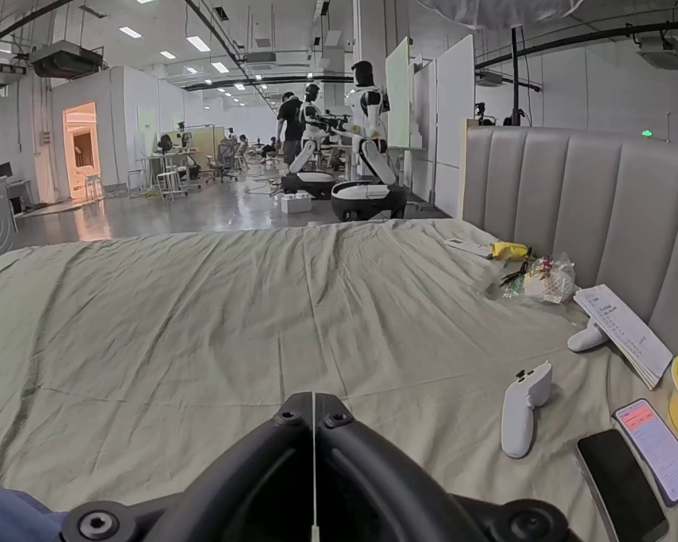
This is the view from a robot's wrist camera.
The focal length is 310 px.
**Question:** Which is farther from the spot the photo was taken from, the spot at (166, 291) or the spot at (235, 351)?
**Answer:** Probably the spot at (166, 291).

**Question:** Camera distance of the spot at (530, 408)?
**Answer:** The camera is 29.1 centimeters from the spot at (530, 408).

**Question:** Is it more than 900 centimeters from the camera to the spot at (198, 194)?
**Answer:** no

